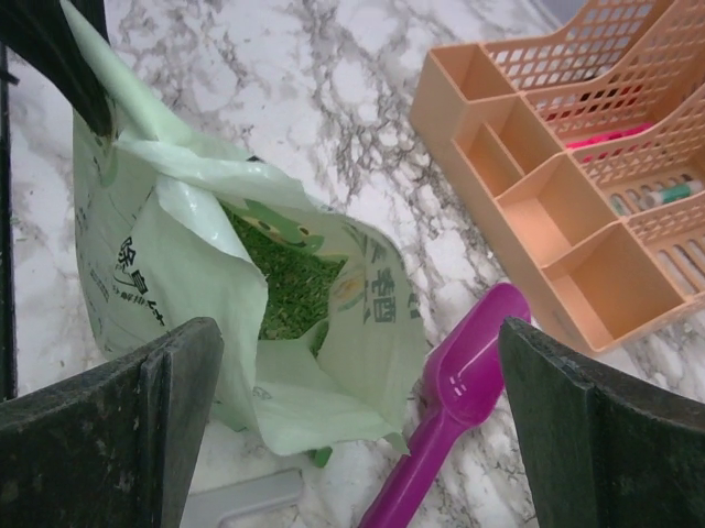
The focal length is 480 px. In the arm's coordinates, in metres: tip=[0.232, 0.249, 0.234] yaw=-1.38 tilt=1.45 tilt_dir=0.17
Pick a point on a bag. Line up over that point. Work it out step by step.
Bag: at (163, 178)
Going straight down, the gripper lands at: (308, 465)
Offset right in the picture ≈ -0.068 m
Offset up in the picture ≈ 0.048 m
Picture right, in the arm's axes = (cos(yaw), sin(yaw)) = (cos(-1.38), sin(-1.38)) = (0.190, -0.982)
Picture up, in the arm's axes = (-sin(yaw), cos(yaw)) = (0.982, 0.190)
Move = offset right * picture right + offset up * picture up = -0.068 * (0.190, -0.982) + 0.048 * (0.982, 0.190) = (0.034, 0.076) m
New position = tip + move = (0.232, 0.249) + (0.034, 0.076) = (0.266, 0.325) m
Length of the move = sqrt(0.034^2 + 0.076^2) = 0.083 m
Lined up before moving (within 0.02 m)? 0.083 >= 0.02, so no
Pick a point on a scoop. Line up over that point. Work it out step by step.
Scoop: at (464, 384)
Going straight down, the gripper lands at: (308, 465)
Offset right in the picture ≈ 0.111 m
Offset up in the picture ≈ 0.057 m
Picture right, in the arm's axes = (cos(yaw), sin(yaw)) = (cos(-1.38), sin(-1.38)) = (0.190, -0.982)
Picture up, in the arm's axes = (-sin(yaw), cos(yaw)) = (0.982, 0.190)
Move = offset right * picture right + offset up * picture up = 0.111 * (0.190, -0.982) + 0.057 * (0.982, 0.190) = (0.077, -0.098) m
New position = tip + move = (0.232, 0.249) + (0.077, -0.098) = (0.309, 0.151) m
Length of the move = sqrt(0.077^2 + (-0.098)^2) = 0.125 m
Lined up before moving (within 0.02 m)? 0.125 >= 0.02, so no
